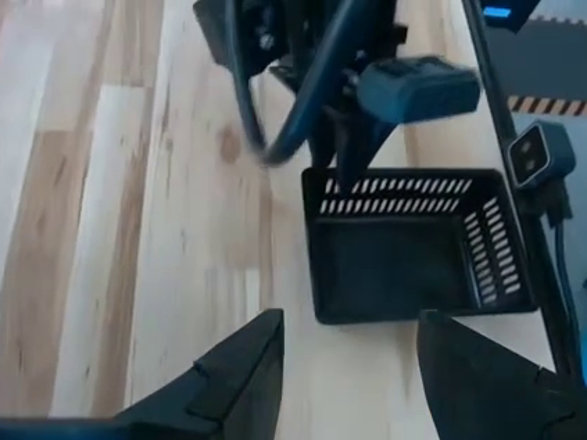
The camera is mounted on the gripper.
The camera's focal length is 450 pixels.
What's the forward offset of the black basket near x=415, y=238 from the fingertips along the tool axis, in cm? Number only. 26.0
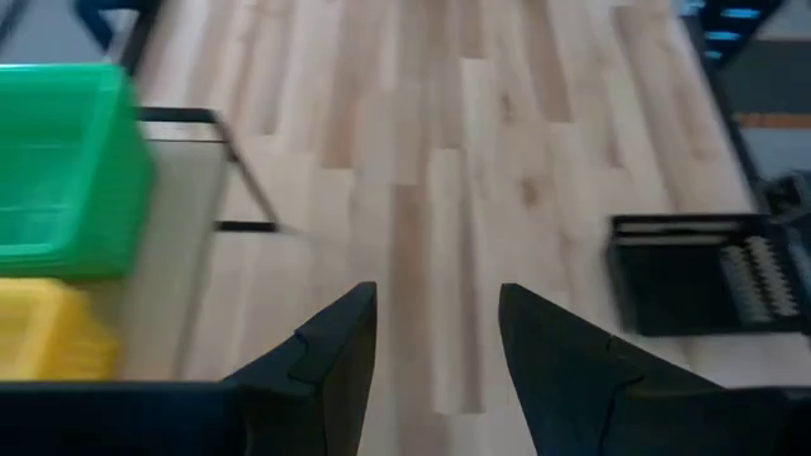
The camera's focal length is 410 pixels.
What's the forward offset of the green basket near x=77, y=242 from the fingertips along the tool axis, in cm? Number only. 7.8
